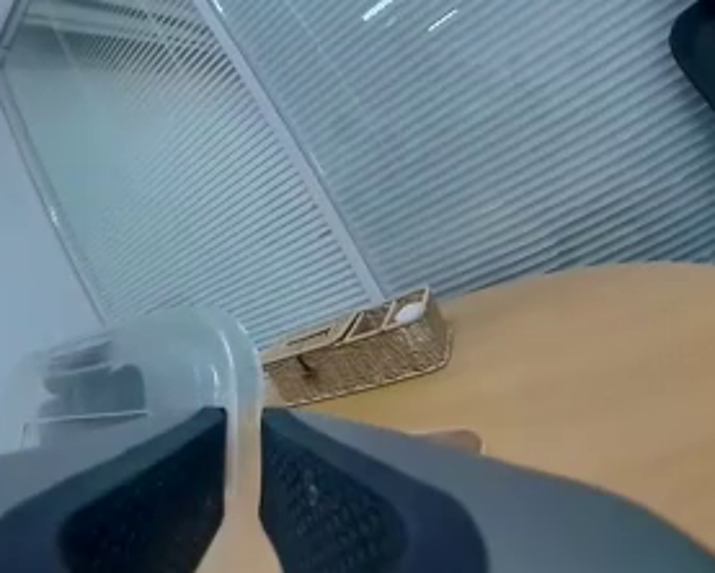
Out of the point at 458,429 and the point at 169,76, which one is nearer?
the point at 458,429

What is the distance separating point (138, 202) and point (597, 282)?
119.1cm

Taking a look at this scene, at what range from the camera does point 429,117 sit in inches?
29.82

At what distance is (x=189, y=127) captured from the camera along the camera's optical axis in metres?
0.919

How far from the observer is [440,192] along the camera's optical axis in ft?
2.673

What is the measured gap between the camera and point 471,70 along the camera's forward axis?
0.699 m

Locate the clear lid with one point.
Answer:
(145, 360)

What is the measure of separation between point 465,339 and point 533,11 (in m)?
0.598

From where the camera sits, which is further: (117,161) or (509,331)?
(117,161)

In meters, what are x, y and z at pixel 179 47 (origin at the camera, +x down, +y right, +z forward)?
(-0.634, -0.447, 0.831)

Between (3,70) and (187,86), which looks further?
(3,70)

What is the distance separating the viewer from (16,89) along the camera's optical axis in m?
1.093

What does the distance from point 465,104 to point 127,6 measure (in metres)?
0.994

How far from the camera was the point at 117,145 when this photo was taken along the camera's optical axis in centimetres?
102.4

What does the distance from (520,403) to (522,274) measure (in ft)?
1.380

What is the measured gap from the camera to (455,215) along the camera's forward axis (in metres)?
0.824

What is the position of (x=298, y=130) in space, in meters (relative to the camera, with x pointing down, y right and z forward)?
(-0.356, -0.125, 0.843)

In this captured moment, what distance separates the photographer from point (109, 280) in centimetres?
127.3
